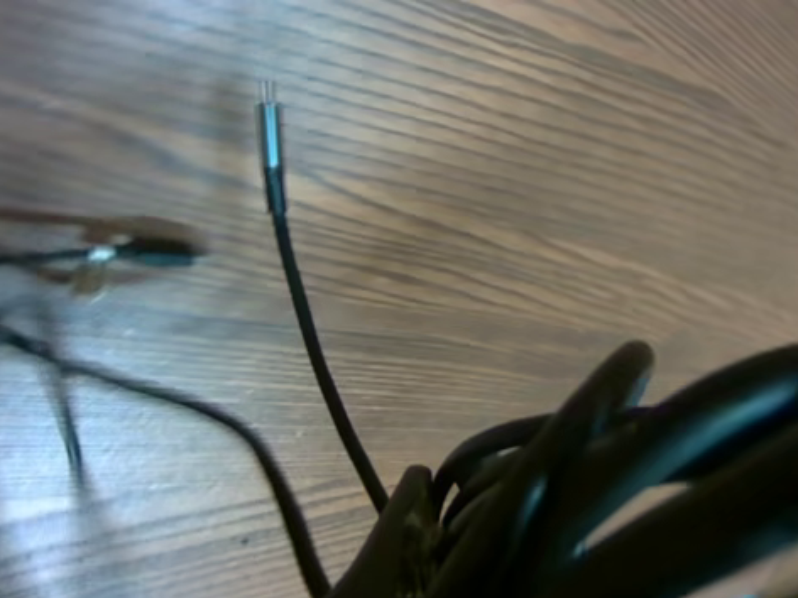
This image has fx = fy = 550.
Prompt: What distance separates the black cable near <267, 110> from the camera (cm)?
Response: 21.8

